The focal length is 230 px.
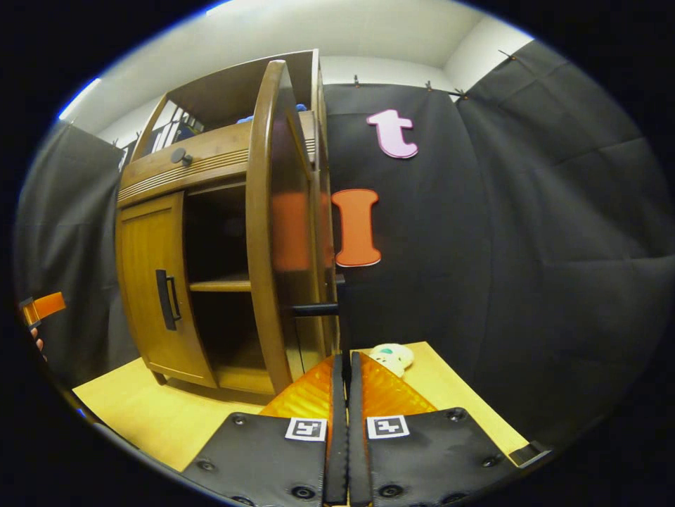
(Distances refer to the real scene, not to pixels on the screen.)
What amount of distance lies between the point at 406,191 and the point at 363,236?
0.301m

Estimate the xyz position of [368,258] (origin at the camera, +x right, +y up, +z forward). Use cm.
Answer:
(12.5, -2.4, 91.2)

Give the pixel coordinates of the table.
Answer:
(164, 415)

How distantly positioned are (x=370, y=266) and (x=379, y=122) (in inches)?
31.08

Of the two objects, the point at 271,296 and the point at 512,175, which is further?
the point at 512,175

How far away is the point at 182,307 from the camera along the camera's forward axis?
404 mm

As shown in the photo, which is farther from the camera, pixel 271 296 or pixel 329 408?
pixel 271 296

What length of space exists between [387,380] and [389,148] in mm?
1053

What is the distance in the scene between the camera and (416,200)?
3.004ft

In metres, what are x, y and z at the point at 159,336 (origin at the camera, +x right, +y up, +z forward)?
(-0.454, -0.234, 0.401)

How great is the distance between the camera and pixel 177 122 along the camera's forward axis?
0.512 metres

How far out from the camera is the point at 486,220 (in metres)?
0.912

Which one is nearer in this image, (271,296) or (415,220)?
(271,296)

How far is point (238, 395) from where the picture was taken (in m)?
0.481

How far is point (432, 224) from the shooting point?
0.912 metres

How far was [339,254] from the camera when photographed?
2.988 feet

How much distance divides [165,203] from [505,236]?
1.291 m

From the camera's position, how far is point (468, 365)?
869 mm
